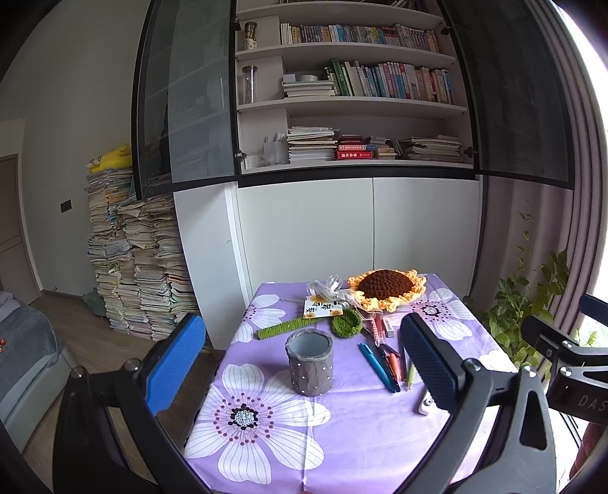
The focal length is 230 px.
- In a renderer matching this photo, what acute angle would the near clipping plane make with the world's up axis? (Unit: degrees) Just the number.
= 18
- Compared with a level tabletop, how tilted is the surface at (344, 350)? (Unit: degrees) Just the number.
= 0
